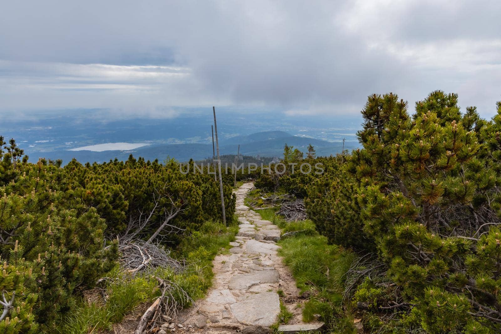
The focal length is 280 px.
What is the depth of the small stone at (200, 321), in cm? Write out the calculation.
Endpoints: (200, 314), (200, 328)
Actual size: about 20.8 cm
Size in pixels = 328 - 314 = 14 px
Depth = focal length * actual size / size in pixels = 280 * 20.8 / 14 = 416.0 cm
